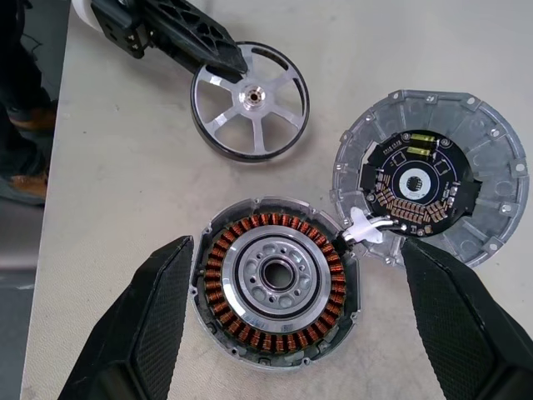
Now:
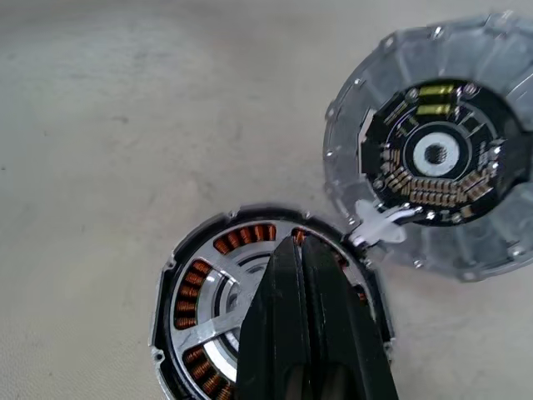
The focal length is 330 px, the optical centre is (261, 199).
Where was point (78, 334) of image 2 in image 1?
[129, 267]
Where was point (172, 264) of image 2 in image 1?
[209, 230]
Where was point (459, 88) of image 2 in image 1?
[438, 140]
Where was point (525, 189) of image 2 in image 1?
[466, 220]
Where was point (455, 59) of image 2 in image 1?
[438, 119]
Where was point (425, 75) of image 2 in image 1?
[416, 126]
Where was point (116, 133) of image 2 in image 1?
[172, 117]
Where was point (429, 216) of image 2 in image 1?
[402, 227]
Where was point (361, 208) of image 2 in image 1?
[354, 213]
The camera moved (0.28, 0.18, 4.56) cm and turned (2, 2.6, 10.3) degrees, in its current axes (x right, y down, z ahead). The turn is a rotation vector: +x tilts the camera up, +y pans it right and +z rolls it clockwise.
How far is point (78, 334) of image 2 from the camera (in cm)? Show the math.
Same point in image 1: (129, 267)
Lens distortion: small
With the camera's turn undone = (129, 267) rotated by (-2, -2.6, -10.3) degrees = (126, 305)
Shift in x = 126 − 78 = 48 px
Pixels from centre = 126 − 261 = -135 px
Depth = (focal length × move right − pixels from centre × move ahead) ÷ shift = (330 × 0.28 − (-135) × 4.56) ÷ 48 = (92.4 − (-615.6)) ÷ 48 = 708 ÷ 48 = 14.8 cm
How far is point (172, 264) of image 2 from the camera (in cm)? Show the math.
Same point in image 1: (209, 230)
Lens distortion: small
With the camera's turn undone = (209, 230) rotated by (-2, -2.6, -10.3) degrees = (201, 252)
Shift in x = 201 − 172 = 29 px
Pixels from centre = 201 − 261 = -60 px
Depth = (focal length × move right − pixels from centre × move ahead) ÷ shift = (330 × 0.28 − (-60) × 4.56) ÷ 29 = (92.4 − (-273.6)) ÷ 29 = 366 ÷ 29 = 12.6 cm
